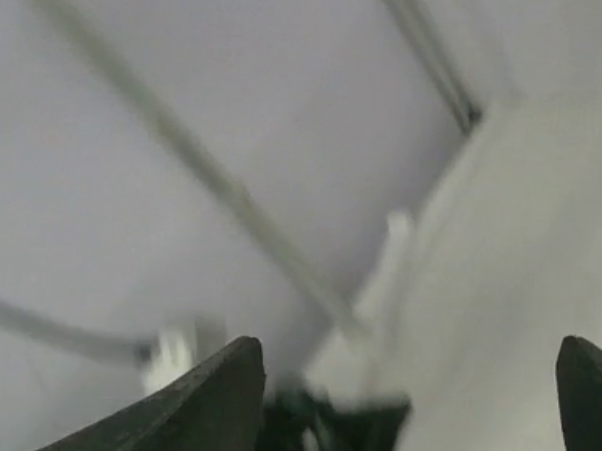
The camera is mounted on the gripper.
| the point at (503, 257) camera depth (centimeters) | 72.8 |
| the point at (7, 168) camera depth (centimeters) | 68.1 |
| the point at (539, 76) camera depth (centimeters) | 82.2 |
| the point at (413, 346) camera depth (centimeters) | 72.7 |
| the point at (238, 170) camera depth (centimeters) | 81.7 |
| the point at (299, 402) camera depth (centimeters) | 40.5 |
